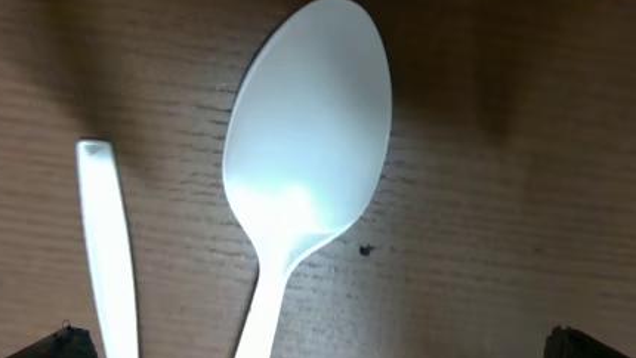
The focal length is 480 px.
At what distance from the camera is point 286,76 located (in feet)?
0.35

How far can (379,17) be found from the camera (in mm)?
103

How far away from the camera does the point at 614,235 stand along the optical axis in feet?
0.42

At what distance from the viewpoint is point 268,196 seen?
0.392ft

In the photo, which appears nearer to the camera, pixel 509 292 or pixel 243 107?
pixel 243 107

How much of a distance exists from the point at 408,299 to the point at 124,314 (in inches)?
3.36

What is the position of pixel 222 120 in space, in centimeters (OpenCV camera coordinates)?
(-2.3, -1.4, 11.4)

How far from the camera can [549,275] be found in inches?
5.29

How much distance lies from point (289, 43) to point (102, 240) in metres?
0.08

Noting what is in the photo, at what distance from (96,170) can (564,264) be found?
12.7 cm

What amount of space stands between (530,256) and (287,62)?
0.276 ft

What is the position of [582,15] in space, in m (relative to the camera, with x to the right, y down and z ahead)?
(0.056, -0.034, 0.101)

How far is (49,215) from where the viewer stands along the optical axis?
0.13 metres

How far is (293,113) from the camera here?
110 mm

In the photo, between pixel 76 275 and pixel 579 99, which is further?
pixel 76 275

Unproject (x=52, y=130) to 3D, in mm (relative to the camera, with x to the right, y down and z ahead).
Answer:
(-65, -12, 117)

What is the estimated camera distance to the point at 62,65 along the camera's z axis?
0.11 metres

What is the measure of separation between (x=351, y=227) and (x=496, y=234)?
3.9cm

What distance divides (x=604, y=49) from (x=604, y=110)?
0.01m

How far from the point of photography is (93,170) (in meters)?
0.12

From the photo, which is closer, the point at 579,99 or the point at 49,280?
the point at 579,99
